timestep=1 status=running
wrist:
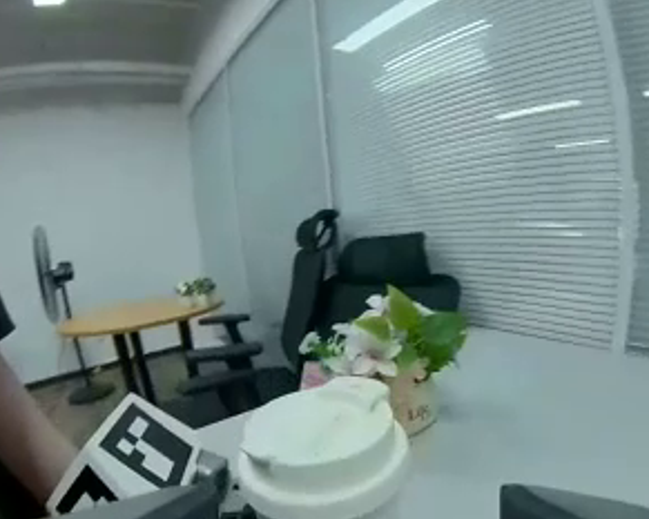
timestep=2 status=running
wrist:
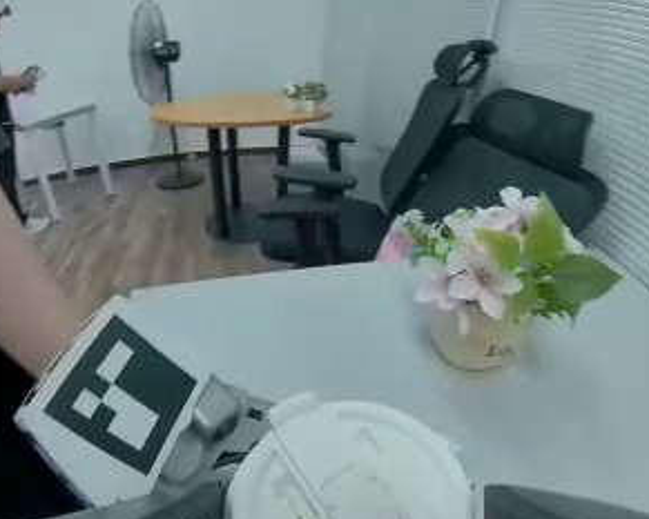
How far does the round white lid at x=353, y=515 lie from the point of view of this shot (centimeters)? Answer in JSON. {"value_cm": 8}
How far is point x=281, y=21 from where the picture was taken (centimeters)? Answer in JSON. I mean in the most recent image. {"value_cm": 287}
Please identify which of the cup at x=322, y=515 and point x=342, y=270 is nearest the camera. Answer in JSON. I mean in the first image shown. {"value": "cup at x=322, y=515"}
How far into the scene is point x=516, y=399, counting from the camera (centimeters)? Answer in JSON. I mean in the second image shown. {"value_cm": 34}
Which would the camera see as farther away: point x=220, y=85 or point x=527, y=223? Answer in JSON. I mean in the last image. {"value": "point x=220, y=85"}
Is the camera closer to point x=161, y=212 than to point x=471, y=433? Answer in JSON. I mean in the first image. {"value": false}
